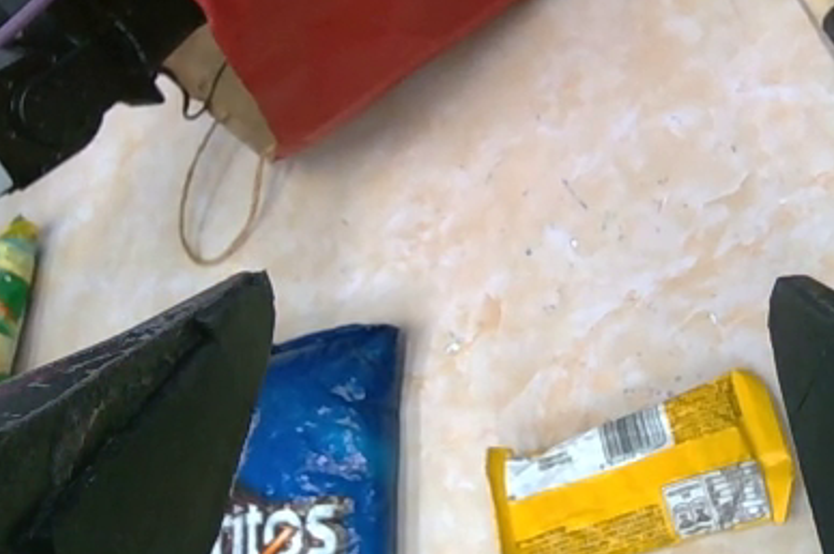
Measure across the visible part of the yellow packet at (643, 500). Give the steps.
Actual size ≈ 5.3 cm
Opposite edges: (619, 420), (658, 547)
Apparent size = √((658 − 619)² + (547 − 420)²) = 133 px
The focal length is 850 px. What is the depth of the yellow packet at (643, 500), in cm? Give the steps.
Distance = focal length × actual size ÷ apparent size = 850 × 5.3 ÷ 133 = 33.9 cm
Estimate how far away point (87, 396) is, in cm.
8.9
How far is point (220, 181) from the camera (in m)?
0.582
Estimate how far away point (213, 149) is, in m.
0.601
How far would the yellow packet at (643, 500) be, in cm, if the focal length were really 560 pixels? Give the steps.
Distance = focal length × actual size ÷ apparent size = 560 × 5.3 ÷ 133 = 22.3 cm
